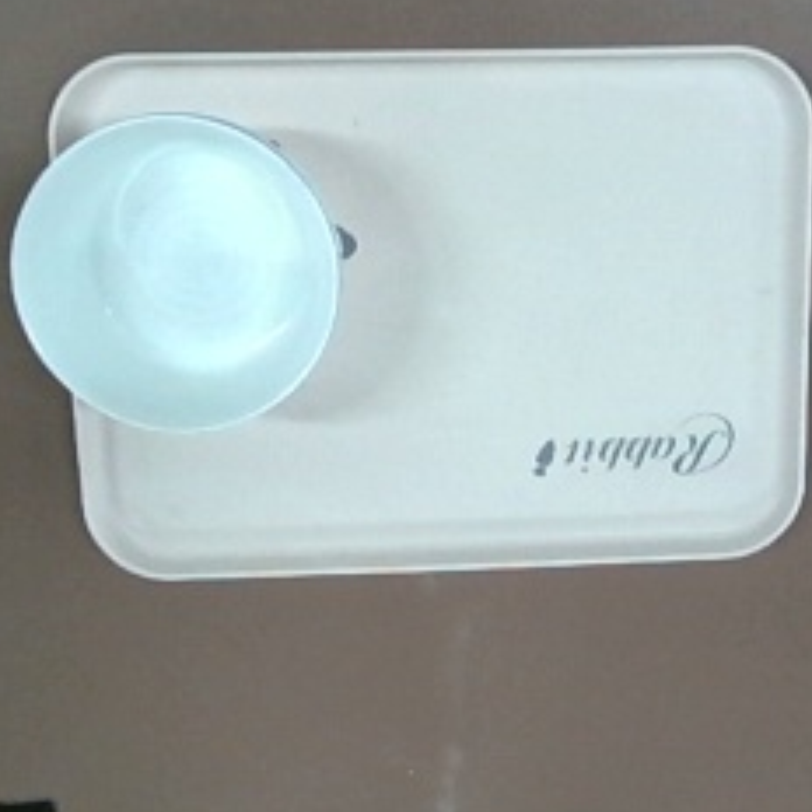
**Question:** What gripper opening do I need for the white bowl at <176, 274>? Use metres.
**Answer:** 0.120m

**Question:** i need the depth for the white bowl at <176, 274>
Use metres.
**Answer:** 0.541m

